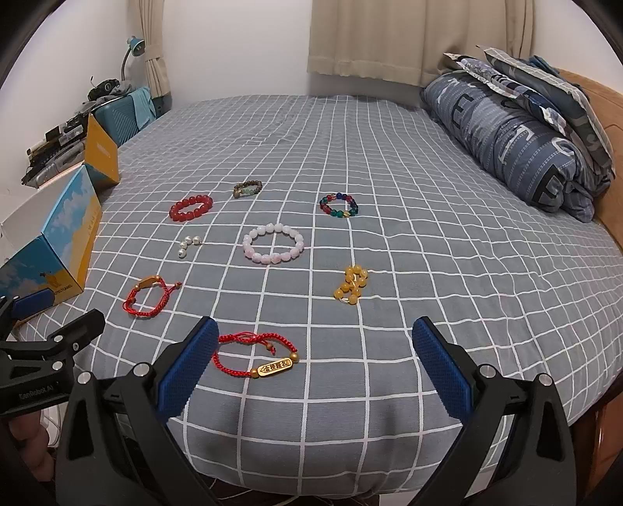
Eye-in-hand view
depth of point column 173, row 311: 0.221 m
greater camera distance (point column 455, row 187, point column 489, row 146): point column 489, row 146
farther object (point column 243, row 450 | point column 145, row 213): point column 145, row 213
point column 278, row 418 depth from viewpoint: 0.151 m
